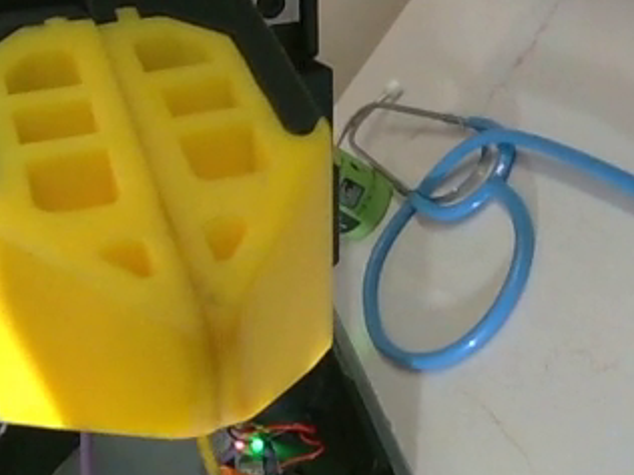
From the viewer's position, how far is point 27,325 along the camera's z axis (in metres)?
0.089

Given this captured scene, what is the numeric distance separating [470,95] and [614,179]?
0.560 ft

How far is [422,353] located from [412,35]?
311mm

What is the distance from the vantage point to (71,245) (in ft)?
0.278

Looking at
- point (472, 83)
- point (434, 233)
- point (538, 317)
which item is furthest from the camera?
point (472, 83)

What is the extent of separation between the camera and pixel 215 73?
0.362 ft

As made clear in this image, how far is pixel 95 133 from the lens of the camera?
0.320 feet

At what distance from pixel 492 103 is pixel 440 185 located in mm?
62

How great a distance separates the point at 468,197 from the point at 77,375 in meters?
0.399

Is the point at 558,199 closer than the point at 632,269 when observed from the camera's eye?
No

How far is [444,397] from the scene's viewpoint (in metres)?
0.419

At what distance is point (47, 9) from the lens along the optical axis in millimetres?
128

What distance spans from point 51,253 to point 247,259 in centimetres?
2.2

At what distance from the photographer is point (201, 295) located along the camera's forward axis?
3.28 inches

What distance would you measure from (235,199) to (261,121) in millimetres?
15

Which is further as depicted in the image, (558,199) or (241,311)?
(558,199)

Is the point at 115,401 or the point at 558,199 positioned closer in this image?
the point at 115,401

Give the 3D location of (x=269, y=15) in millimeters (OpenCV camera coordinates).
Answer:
(-10, -45, 160)

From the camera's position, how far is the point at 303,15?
0.538ft

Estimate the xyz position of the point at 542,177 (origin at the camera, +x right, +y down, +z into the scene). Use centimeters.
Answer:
(11.8, -3.2, 44.0)

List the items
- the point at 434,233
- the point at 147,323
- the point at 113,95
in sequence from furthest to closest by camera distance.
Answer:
the point at 434,233 > the point at 113,95 > the point at 147,323

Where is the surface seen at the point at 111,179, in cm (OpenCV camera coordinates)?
(-2.6, -0.7, 9.7)

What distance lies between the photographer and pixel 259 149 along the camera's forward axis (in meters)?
0.102
